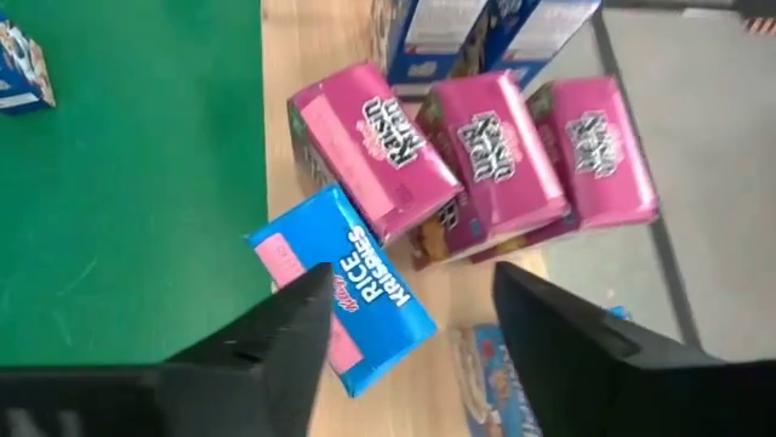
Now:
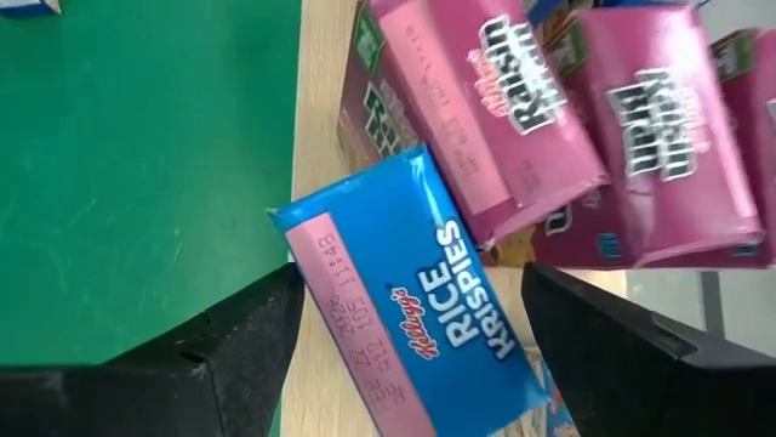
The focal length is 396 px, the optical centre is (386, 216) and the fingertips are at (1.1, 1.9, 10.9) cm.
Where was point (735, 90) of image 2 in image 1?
[551, 119]
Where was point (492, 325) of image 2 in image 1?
[392, 287]
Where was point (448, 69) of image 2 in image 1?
[345, 136]
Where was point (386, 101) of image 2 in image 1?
[316, 157]
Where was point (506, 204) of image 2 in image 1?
[392, 212]
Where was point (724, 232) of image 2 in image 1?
[542, 209]
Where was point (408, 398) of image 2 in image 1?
[342, 337]
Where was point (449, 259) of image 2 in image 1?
[358, 249]
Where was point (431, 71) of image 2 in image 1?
[335, 138]
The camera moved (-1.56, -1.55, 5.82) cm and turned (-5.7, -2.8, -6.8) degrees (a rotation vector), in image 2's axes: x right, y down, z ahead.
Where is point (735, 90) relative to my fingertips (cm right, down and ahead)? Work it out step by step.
Same point in image 1: (551, 119)
Lens distortion: small
Corrected for the turn = (551, 119) rotated by (5.7, 2.8, 6.8) degrees = (593, 96)
Parallax in x = 593 - 735 = -142 px
Pixels from centre = 593 - 386 = 207 px
Depth = (focal length × move right - pixels from centre × move ahead) / parallax = (396 × (-1.56) - 207 × 5.82) / (-142) = (-617.76 - 1204.74) / (-142) = -1822.5 / (-142) = 12.8 cm
Right of the camera = (x - centre x) × depth / focal length = (735 - 386) × 12.8 / 396 = 11.3 cm
Down from the camera = (y - centre y) × depth / focal length = (90 - 216) × 12.8 / 396 = -4.1 cm
From the fingertips = (right, down, depth) - fingertips = (11.3, -4.1, 12.8) - (1.1, 1.9, 10.9) = (10.2, -6.0, 1.9) cm
Between the fingers? no
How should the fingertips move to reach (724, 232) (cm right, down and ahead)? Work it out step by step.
Same point in image 1: (542, 209)
Lens distortion: small
Corrected for the turn = (542, 209) rotated by (5.7, 2.8, 6.8) degrees = (568, 189)
Parallax in x = 568 - 724 = -156 px
Pixels from centre = 568 - 386 = 182 px
Depth = (focal length × move right - pixels from centre × move ahead) / parallax = (396 × (-1.56) - 182 × 5.82) / (-156) = (-617.76 - 1059.24) / (-156) = -1677 / (-156) = 10.8 cm
Right of the camera ≈ 9.4 cm
Down from the camera ≈ 0.4 cm
From the fingertips = (right, down, depth) - fingertips = (9.4, 0.4, 10.8) - (1.1, 1.9, 10.9) = (8.3, -1.5, -0.1) cm
Between the fingers? no
